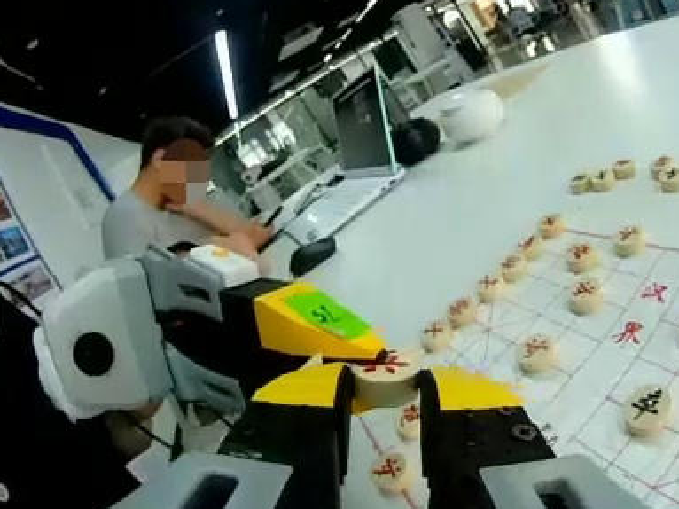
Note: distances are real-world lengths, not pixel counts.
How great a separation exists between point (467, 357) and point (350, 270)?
0.302 meters

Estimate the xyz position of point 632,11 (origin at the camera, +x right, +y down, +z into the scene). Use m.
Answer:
(3.065, -2.461, 2.401)

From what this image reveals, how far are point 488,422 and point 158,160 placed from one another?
1.144m

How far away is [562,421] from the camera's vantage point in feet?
0.562

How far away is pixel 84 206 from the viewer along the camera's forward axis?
100.59 inches

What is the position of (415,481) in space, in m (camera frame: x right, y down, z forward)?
(0.042, 0.146, 0.203)

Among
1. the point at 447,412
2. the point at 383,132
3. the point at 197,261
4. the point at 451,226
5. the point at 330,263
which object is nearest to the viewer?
the point at 447,412

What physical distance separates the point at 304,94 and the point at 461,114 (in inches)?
202.39

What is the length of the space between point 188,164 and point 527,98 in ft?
3.084

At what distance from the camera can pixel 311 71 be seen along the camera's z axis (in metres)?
5.334

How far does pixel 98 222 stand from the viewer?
103.51 inches

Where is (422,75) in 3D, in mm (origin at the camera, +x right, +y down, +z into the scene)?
(1207, -2638, 4989)

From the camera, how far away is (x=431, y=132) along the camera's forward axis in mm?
804

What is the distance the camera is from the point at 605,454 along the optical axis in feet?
0.445

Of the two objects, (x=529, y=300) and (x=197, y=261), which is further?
(x=529, y=300)

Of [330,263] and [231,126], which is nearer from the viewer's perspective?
[330,263]

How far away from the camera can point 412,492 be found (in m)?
0.198

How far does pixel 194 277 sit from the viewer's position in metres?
0.160

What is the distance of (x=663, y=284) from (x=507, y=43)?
5528 millimetres

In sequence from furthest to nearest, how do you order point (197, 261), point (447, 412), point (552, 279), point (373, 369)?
1. point (552, 279)
2. point (197, 261)
3. point (373, 369)
4. point (447, 412)

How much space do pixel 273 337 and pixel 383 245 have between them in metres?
0.427

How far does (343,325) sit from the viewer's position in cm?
13.0

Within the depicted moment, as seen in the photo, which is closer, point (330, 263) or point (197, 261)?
point (197, 261)
